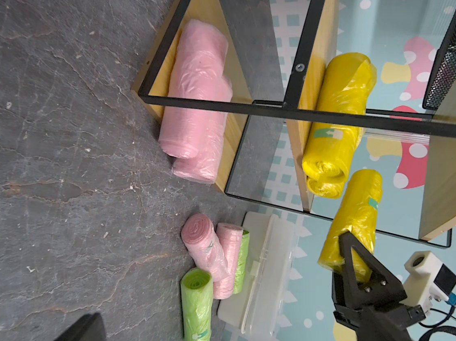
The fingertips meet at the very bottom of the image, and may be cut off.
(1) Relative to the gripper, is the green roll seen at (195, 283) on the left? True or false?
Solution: True.
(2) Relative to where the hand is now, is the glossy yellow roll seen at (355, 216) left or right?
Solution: Right.
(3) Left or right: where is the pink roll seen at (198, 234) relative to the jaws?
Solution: Left.
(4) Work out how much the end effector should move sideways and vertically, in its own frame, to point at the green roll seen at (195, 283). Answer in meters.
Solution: 0.054 meters left / 0.270 meters down.
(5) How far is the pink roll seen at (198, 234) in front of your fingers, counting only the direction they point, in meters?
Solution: About 0.275 meters.
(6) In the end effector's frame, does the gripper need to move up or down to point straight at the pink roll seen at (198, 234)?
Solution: Down.
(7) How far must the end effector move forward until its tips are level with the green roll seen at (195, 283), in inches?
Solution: About 10.8 inches.
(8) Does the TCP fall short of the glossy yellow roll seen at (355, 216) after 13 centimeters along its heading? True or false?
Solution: True.
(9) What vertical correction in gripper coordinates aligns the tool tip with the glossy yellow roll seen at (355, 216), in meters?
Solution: 0.120 meters down.
